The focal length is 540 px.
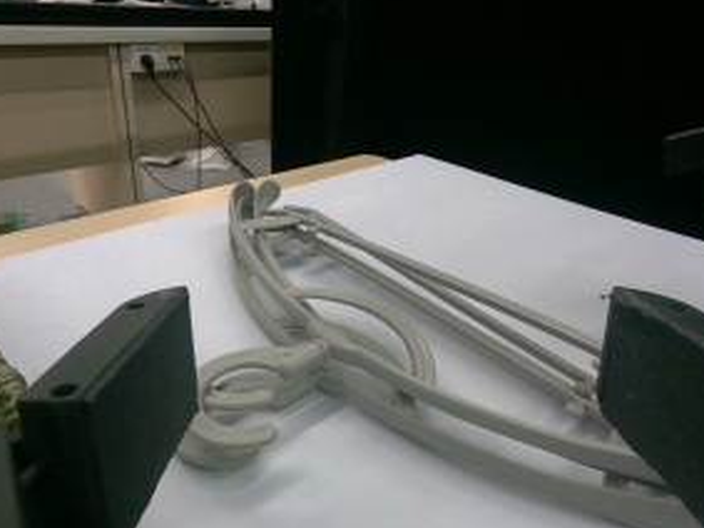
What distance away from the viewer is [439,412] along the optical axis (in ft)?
0.97

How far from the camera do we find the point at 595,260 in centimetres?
47.7

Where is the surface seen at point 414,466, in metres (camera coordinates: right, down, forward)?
(0.030, 0.099, 0.261)

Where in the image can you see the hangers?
(411, 354)

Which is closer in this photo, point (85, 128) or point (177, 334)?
point (177, 334)

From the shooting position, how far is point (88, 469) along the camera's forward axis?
0.213 feet

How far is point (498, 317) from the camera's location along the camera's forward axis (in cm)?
38.5

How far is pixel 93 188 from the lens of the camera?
6.257ft

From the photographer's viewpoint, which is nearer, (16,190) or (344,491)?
(344,491)

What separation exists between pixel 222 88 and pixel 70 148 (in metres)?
0.50

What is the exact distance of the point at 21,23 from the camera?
4.177ft

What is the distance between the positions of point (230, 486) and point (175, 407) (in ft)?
0.57

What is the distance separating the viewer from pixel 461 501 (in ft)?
0.80

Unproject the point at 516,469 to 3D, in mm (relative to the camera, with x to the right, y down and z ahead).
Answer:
(78, 98, 254)

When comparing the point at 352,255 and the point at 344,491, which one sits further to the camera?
the point at 352,255

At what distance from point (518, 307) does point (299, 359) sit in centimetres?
16.2

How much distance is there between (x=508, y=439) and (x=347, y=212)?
0.31m

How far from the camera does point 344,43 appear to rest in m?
1.39
